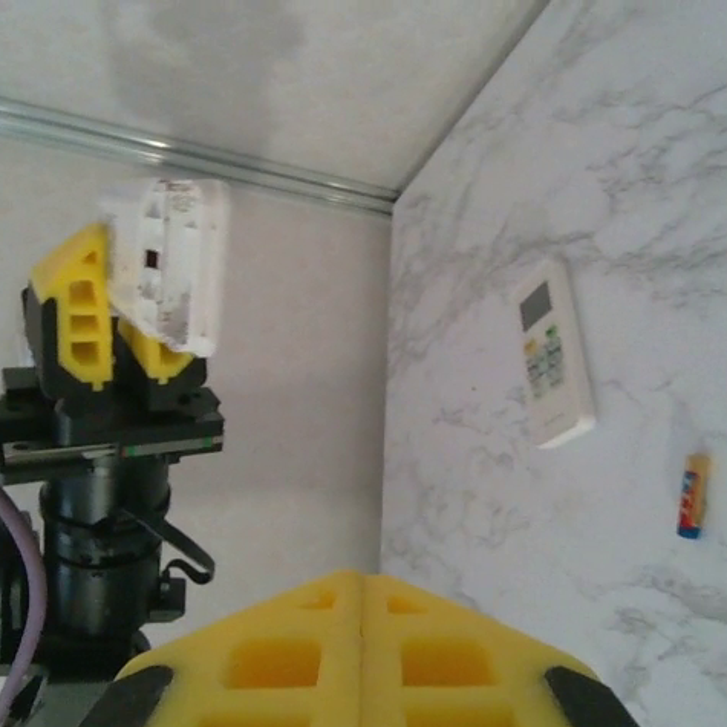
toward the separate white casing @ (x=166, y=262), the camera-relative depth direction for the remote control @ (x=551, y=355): closer
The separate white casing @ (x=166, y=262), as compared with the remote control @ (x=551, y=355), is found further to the left in the image.
